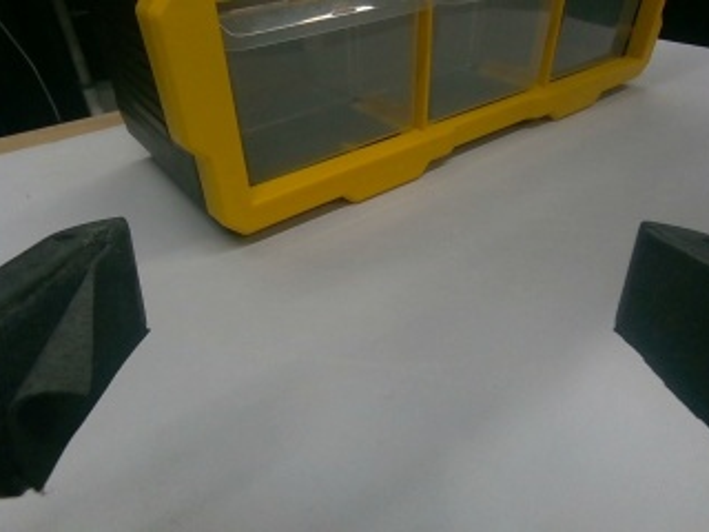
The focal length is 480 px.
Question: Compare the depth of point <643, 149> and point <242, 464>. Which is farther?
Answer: Point <643, 149>.

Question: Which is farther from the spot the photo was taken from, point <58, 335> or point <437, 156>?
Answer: Point <437, 156>.

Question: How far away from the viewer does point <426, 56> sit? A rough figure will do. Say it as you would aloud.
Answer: Two hundred sixty-six millimetres.

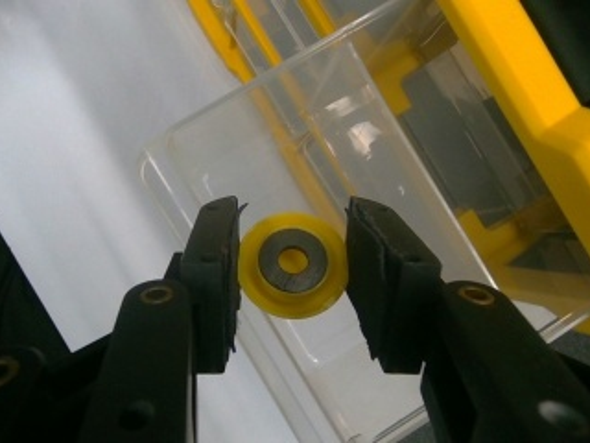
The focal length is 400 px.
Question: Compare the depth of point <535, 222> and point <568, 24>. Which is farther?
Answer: Point <535, 222>.

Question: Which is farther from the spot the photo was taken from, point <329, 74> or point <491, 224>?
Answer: Point <491, 224>.

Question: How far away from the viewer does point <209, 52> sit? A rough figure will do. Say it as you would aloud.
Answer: Four hundred twelve millimetres.

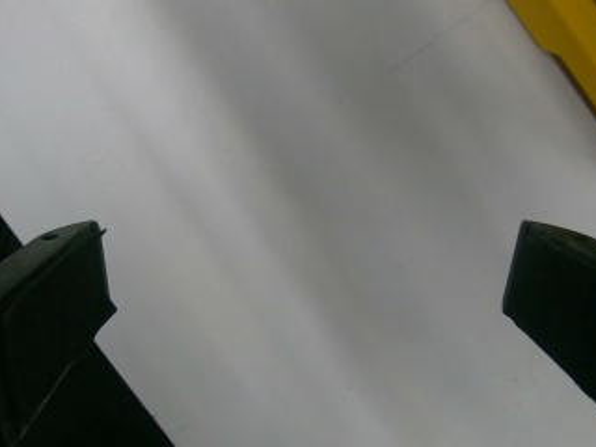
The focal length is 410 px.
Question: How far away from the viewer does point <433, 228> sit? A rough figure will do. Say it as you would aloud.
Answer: Two hundred twenty-one millimetres.

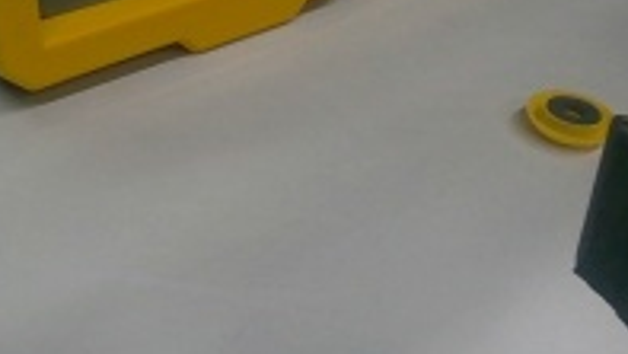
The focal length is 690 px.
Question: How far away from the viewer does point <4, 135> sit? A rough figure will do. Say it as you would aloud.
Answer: Two hundred fourteen millimetres.

